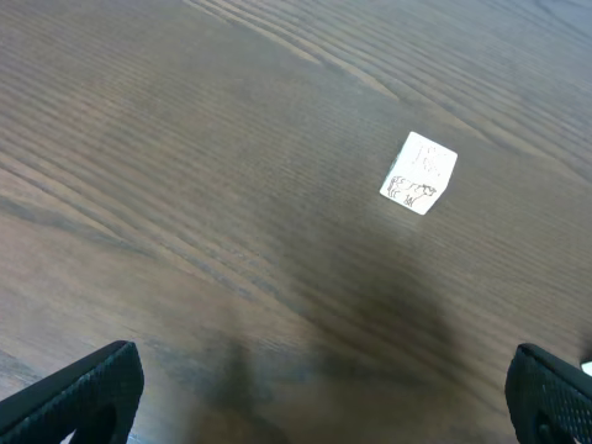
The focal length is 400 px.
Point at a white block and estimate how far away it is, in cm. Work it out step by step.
Location: (421, 172)
Opposite edges: (404, 206), (436, 143)
Apparent size = sqrt((436 - 404)^2 + (206 - 143)^2) = 71 px
Real size: about 4.0 cm
Distance from the camera = focal length * real size / apparent size = 400 * 4.0 / 71 = 22.5 cm
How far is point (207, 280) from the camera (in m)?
0.192
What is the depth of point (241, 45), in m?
0.281
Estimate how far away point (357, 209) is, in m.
0.232
